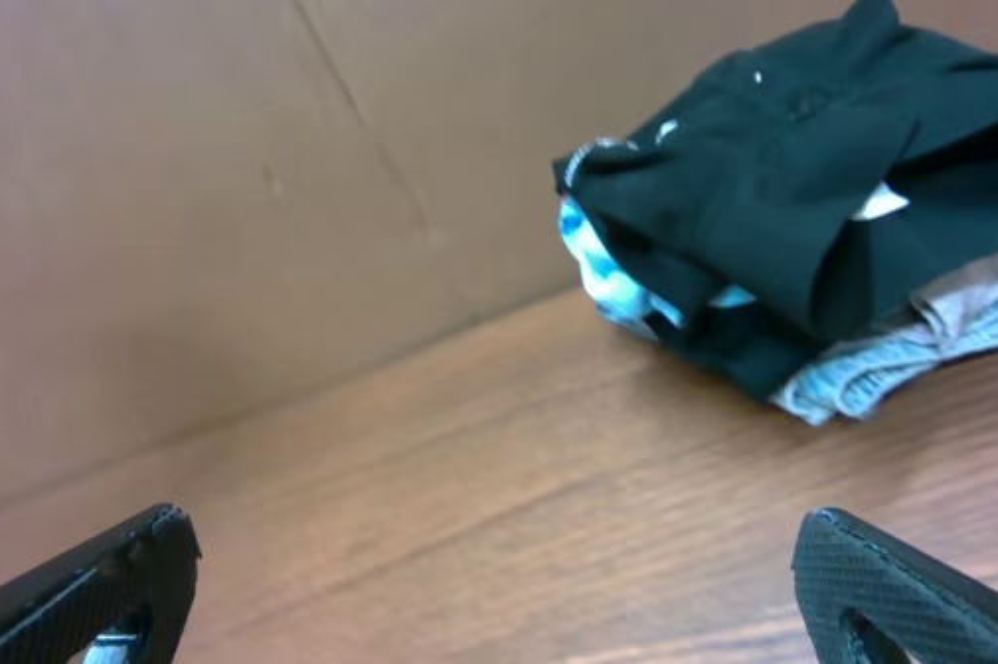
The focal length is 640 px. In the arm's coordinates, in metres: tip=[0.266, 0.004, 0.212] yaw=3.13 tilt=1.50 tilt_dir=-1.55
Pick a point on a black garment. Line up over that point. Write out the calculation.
Black garment: pixel (831, 111)
Where the gripper would land: below the image
Gap right in the image ≈ 0.158 m
Gap up in the image ≈ 0.269 m
Image right, in the arm's axes = (cos(yaw), sin(yaw)) = (cos(3.13), sin(3.13)) = (-1.000, 0.012)
Image up, in the arm's axes = (-sin(yaw), cos(yaw)) = (-0.012, -1.000)
Move = gap right · image right + gap up · image up = 0.158 · (-1.000, 0.012) + 0.269 · (-0.012, -1.000) = (-0.161, -0.267) m
New position = tip + move = (0.266, 0.004) + (-0.161, -0.267) = (0.105, -0.263) m
Distance to move = √((-0.161)² + (-0.267)²) = 0.312 m
Lined up before the move (within 0.02 m)? 0.312 ≥ 0.02, so no
